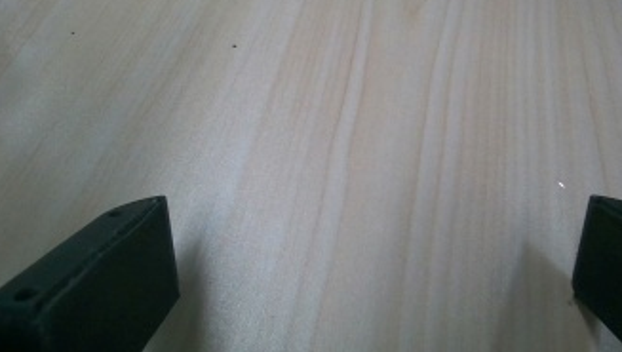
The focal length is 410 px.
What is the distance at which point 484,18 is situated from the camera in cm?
13.6

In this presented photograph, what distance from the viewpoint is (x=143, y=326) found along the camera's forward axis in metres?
0.073

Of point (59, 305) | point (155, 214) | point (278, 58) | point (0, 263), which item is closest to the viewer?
point (59, 305)

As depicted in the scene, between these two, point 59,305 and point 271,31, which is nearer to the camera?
point 59,305

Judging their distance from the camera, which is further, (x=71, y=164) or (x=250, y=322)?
(x=71, y=164)

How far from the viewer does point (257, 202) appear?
0.349ft

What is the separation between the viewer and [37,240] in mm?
104

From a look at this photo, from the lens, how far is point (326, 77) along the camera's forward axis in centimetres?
12.6

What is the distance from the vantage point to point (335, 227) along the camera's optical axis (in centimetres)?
10.3

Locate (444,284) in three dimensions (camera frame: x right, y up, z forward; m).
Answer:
(0.031, -0.026, 0.095)

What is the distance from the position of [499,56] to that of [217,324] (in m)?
0.113

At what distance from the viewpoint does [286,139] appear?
11.5 cm

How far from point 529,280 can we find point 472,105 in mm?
52

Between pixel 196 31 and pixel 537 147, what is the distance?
0.110m

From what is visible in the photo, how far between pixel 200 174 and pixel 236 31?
0.174ft

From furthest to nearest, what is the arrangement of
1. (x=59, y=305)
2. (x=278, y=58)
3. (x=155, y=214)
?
(x=278, y=58), (x=155, y=214), (x=59, y=305)

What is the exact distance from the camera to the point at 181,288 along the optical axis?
97 mm

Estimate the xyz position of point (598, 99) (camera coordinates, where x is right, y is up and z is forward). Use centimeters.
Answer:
(8.6, 2.3, 11.9)

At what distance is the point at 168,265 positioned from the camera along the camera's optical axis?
3.21 inches

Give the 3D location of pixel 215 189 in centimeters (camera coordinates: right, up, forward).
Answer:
(-2.5, -0.4, 10.9)

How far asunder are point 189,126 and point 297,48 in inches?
1.66

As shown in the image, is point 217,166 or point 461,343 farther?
point 217,166

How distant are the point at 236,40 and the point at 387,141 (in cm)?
5.9
